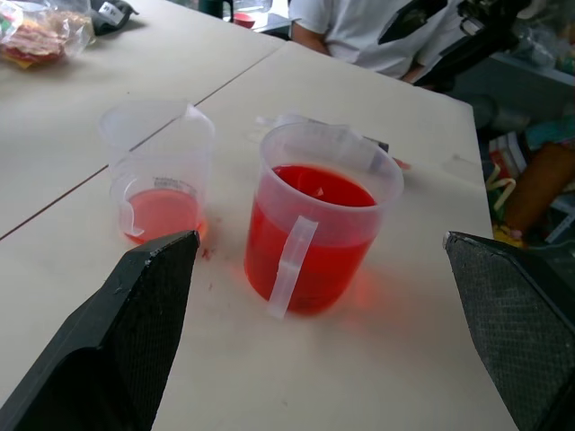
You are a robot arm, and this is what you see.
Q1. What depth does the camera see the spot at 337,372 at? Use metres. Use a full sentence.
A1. The spot at 337,372 appears at a camera distance of 0.226 metres.

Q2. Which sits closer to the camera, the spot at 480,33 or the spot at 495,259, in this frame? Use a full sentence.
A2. Of the spot at 480,33 and the spot at 495,259, the lower depth value goes to the spot at 495,259.

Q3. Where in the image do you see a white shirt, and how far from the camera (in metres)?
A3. 360,27, 0.926 metres

